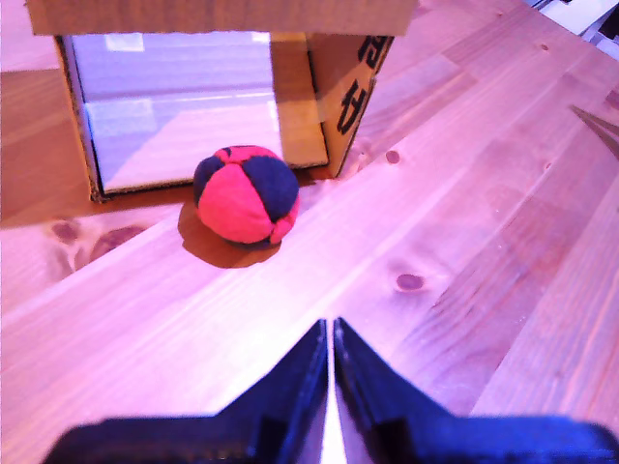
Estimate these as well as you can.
### Before I do anything, I need to know how wide the ball is. Use mm.
53 mm

### please estimate depth for the ball
Use mm.
212 mm

